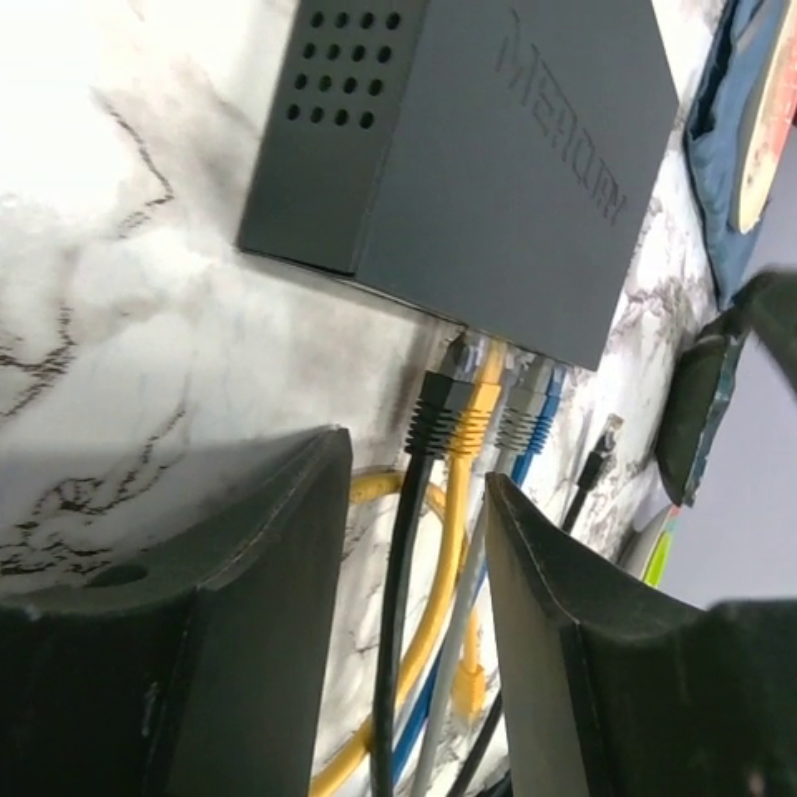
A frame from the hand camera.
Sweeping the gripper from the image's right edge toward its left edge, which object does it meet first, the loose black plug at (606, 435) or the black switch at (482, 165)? the loose black plug
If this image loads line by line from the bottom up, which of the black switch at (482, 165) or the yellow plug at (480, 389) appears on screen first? the yellow plug
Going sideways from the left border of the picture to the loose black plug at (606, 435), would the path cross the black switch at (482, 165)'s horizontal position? yes
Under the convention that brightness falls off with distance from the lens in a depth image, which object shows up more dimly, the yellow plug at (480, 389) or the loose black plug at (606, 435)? the loose black plug
